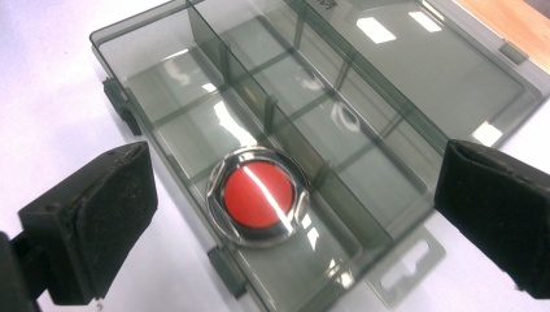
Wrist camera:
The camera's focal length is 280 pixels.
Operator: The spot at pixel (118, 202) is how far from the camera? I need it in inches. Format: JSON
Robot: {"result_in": 2.7}
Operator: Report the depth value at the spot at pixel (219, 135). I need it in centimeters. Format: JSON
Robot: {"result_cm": 19.1}
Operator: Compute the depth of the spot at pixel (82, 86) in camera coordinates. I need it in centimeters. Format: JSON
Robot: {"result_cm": 20.0}
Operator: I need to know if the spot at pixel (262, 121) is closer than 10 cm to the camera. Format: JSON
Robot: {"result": false}
